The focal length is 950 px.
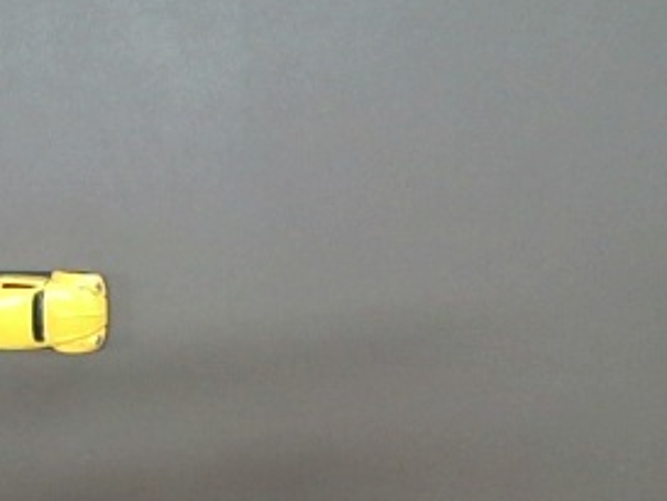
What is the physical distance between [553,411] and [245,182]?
0.239m

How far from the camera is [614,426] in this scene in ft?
2.037

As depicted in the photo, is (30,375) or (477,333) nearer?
(30,375)

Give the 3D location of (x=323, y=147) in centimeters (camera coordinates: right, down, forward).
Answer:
(-0.8, -5.9, 57.0)

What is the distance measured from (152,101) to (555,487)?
0.346 m

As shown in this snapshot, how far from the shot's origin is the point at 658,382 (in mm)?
623

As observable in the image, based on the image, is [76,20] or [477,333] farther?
[477,333]

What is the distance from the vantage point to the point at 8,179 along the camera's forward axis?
0.536 metres

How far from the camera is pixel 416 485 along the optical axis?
23.61 inches

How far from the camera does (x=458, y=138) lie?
0.585 metres

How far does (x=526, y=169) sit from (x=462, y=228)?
0.165ft

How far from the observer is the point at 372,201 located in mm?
578

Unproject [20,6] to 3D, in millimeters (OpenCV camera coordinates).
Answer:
(-177, -139, 529)

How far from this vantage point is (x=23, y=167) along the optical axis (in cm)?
53.7

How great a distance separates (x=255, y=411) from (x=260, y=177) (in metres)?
0.142

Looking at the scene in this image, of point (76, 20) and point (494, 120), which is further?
point (494, 120)

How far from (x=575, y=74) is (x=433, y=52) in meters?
0.085

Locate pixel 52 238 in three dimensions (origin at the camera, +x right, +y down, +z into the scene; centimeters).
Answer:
(-16.5, -0.8, 54.4)

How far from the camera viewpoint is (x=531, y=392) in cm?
60.8

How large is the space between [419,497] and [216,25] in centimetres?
31.2

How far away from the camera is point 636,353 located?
61.9cm
